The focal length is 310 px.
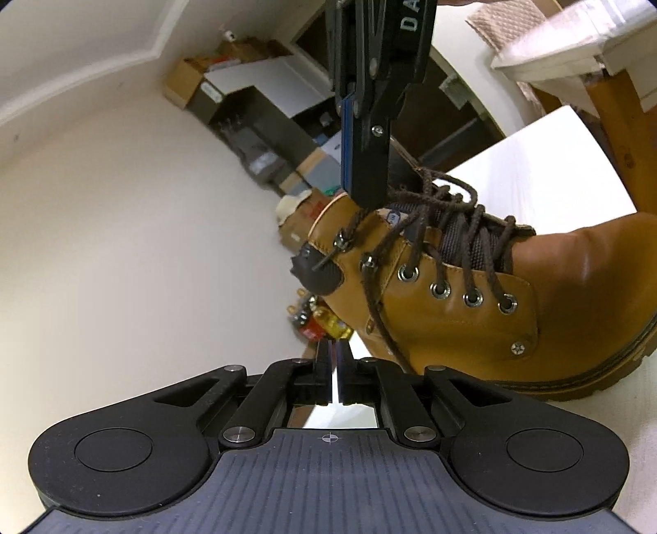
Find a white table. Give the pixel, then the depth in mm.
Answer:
(554, 164), 332 mm

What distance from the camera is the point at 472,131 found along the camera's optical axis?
8.978 feet

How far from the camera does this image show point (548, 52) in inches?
13.71

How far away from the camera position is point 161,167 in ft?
5.992

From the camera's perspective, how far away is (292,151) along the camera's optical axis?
2.461 meters

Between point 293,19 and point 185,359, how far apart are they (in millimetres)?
3469

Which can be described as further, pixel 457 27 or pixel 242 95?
pixel 242 95

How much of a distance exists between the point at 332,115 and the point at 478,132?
154.6 cm

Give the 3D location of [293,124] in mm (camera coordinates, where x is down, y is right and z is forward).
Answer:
(-1201, -288, 2330)

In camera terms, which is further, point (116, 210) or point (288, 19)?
point (288, 19)

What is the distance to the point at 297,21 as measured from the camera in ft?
8.501

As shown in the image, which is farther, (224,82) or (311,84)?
(311,84)

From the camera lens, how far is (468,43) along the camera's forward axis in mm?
1309

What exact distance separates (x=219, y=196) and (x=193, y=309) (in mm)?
848

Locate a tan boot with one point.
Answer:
(472, 329)

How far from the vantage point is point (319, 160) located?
2418 millimetres

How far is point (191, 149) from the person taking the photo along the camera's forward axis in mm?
2030

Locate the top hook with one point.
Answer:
[340,242]

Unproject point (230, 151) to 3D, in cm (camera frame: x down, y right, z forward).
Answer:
(-95.8, -79.2, 226.7)

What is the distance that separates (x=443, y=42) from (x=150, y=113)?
209.2cm
